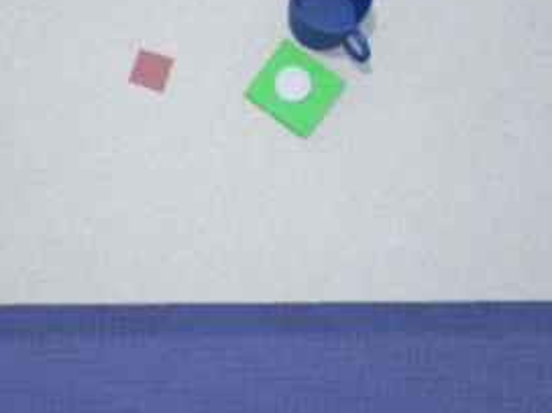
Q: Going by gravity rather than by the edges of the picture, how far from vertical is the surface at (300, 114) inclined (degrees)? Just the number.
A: 89
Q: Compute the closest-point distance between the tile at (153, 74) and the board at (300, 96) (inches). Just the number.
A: 3.9
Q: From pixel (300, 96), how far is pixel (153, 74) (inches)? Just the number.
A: 7.5
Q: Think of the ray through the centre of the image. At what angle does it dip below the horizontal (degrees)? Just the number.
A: 86
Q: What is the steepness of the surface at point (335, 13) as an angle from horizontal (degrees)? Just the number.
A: 0
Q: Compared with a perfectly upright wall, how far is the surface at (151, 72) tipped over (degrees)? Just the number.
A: 90
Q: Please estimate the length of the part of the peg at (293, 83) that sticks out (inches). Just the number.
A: 0.3
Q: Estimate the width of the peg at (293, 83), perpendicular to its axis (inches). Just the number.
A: 1.7
